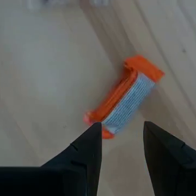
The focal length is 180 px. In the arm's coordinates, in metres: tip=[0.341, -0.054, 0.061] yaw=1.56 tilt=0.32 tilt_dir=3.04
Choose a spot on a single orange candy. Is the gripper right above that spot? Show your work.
Single orange candy: pixel (127, 101)
Spot straight below the gripper: (111, 116)
Offset right in the picture ≈ 0.015 m
Offset up in the picture ≈ 0.014 m
Picture right, in the arm's axes = (cos(yaw), sin(yaw)) = (cos(1.56), sin(1.56)) = (0.011, 1.000)
Picture up, in the arm's axes = (-sin(yaw), cos(yaw)) = (-1.000, 0.011)
Move = offset right · picture right + offset up · picture up = 0.015 · (0.011, 1.000) + 0.014 · (-1.000, 0.011) = (-0.014, 0.015) m
Goal = tip + move = (0.341, -0.054) + (-0.014, 0.015) = (0.327, -0.039) m
Length of the move = √((-0.014)² + 0.015²) = 0.021 m
Lined up (within 0.02 m)? 0.021 ≥ 0.02, so no
